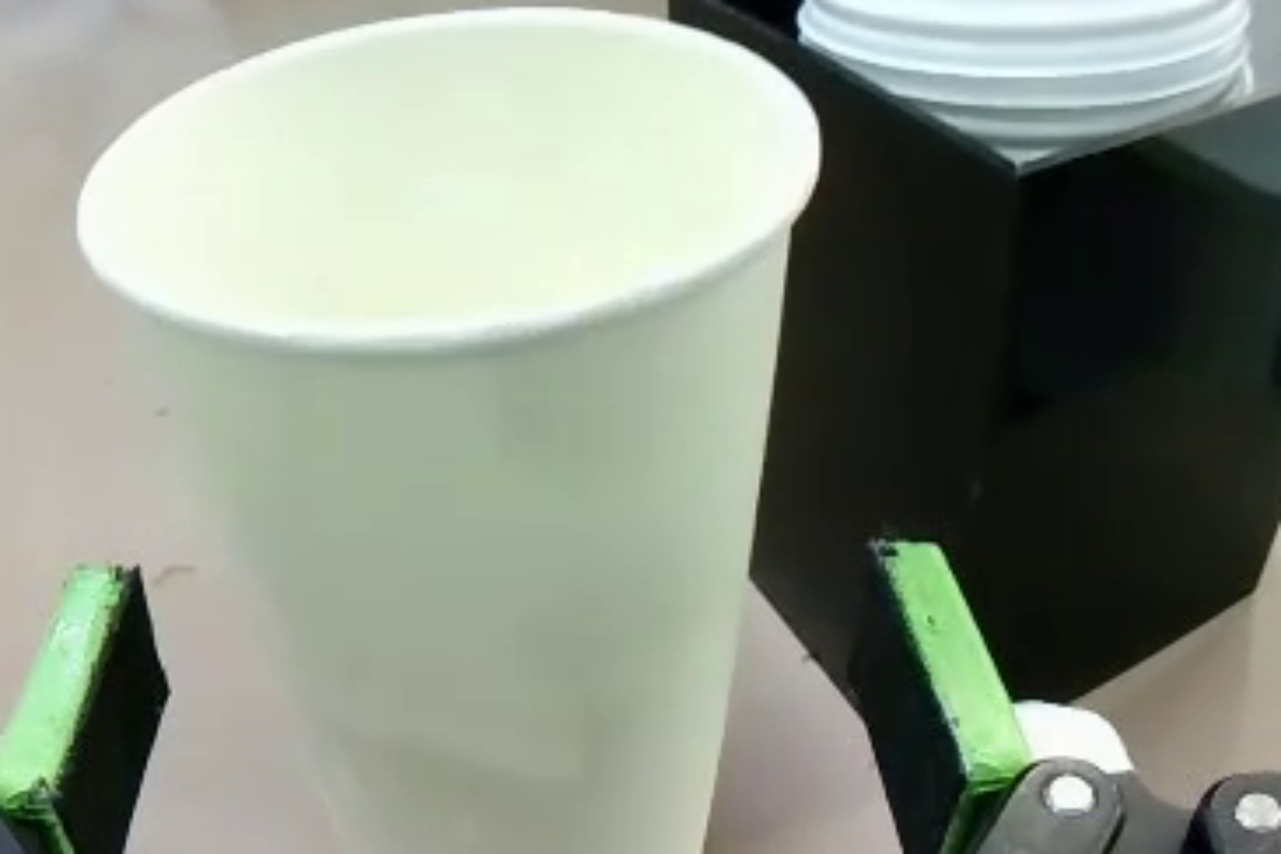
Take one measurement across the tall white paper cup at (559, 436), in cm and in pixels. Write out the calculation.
Actual size ~ 12.2 cm
Endpoints: (378, 26), (712, 781)
Size in the image = sqrt((712 - 378)**2 + (781 - 26)**2) = 826 px
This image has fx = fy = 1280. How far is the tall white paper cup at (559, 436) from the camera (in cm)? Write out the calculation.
Distance = focal length * actual size / size in the image = 1280 * 12.2 / 826 = 18.9 cm
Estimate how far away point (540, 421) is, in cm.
12.1
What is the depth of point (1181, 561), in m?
0.244
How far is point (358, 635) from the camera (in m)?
0.142
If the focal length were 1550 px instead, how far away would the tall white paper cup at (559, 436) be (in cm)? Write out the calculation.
Distance = focal length * actual size / size in the image = 1550 * 12.2 / 826 = 22.9 cm
